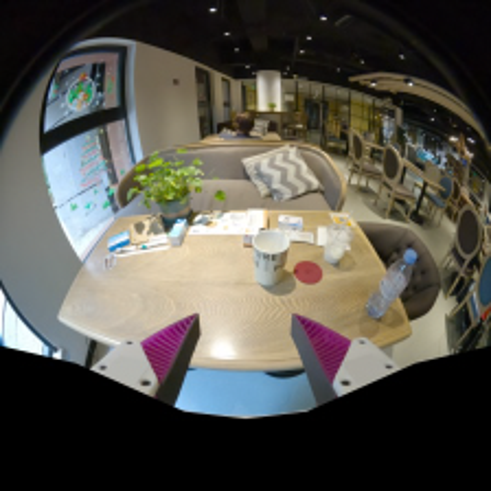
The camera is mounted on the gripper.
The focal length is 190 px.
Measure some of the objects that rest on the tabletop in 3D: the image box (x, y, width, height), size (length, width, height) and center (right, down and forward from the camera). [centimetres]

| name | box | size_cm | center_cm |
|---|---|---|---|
| white paper cup | [252, 230, 37, 57] | [9.3, 9.2, 13.1] | [6.4, 3.9, 50.3] |

